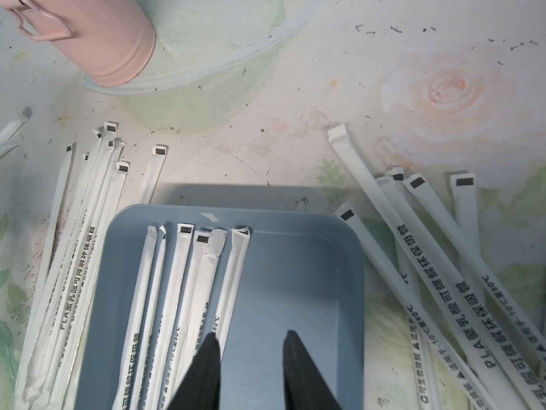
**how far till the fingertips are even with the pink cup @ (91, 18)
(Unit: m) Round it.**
0.19 metres

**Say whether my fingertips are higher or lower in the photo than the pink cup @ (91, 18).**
lower

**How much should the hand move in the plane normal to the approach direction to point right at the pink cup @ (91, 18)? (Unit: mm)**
left by 137 millimetres, up by 130 millimetres

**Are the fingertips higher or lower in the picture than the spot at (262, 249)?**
lower

